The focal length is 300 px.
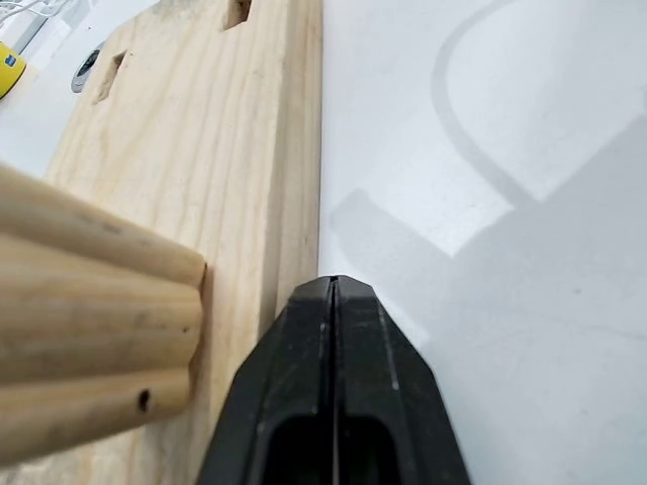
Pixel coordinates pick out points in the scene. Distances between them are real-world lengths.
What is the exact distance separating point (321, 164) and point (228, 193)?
0.047 m

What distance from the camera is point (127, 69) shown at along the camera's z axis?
0.168 m

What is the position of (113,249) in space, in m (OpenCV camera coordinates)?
(-0.048, -0.003, 0.068)

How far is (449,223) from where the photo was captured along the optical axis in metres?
0.098

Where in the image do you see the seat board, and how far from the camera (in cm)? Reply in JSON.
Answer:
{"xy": [182, 153], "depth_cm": 12.1}

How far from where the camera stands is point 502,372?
0.259 ft

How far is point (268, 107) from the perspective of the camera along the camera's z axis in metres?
0.110

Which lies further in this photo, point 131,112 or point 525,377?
point 131,112

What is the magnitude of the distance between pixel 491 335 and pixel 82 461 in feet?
0.414

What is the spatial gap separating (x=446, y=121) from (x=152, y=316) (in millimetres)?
113

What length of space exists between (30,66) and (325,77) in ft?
1.686

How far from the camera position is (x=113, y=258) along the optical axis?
0.069 metres

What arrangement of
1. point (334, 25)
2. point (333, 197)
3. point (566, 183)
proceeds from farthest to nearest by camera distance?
point (334, 25) > point (333, 197) > point (566, 183)

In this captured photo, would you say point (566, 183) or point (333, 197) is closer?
point (566, 183)

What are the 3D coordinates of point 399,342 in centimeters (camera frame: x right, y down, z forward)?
(1.5, 1.7, 6.6)

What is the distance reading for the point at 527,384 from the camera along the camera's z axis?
76mm

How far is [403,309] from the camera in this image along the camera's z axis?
95 millimetres

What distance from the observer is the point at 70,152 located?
0.162 m
